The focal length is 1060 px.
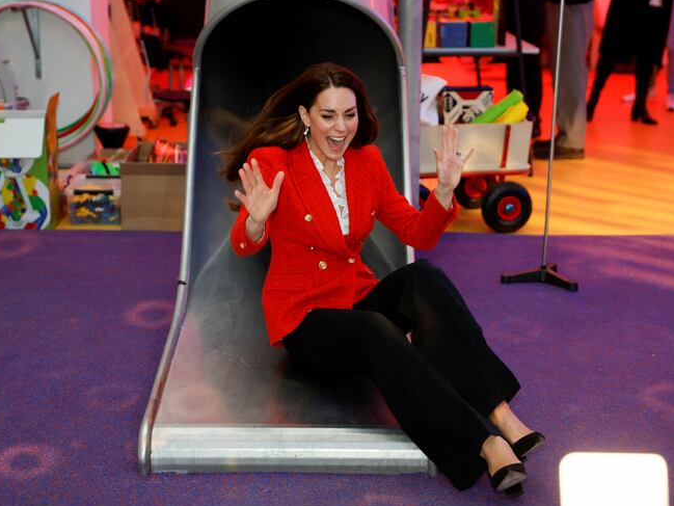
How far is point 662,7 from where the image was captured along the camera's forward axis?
767 centimetres

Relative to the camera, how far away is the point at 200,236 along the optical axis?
11.6 feet

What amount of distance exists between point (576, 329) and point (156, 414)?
1.56 m

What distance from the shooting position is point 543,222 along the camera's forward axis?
5008 millimetres

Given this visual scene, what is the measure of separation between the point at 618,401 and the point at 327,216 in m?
0.99

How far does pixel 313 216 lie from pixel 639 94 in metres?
5.40

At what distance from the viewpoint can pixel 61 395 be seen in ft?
9.92

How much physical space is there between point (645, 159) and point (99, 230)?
3.37 m

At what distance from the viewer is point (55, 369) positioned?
320cm

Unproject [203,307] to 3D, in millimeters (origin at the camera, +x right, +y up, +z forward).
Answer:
(-414, -167, 3283)

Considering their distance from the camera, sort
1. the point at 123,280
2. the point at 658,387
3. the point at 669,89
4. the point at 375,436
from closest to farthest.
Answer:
the point at 375,436 → the point at 658,387 → the point at 123,280 → the point at 669,89

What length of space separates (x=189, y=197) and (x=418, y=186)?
115 centimetres

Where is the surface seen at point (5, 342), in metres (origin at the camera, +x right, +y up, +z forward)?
(-1.06, -0.29, 3.40)

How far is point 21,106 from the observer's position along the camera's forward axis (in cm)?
529

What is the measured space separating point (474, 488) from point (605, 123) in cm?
557

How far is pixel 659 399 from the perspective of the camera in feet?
9.98

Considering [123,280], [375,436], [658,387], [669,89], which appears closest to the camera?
[375,436]

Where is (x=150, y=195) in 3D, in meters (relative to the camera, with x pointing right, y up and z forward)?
(-0.82, 0.25, 4.64)

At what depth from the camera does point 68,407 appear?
116 inches

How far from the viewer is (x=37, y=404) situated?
2.96 metres

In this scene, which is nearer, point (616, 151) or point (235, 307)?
point (235, 307)

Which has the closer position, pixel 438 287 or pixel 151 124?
pixel 438 287

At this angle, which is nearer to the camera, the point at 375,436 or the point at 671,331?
the point at 375,436
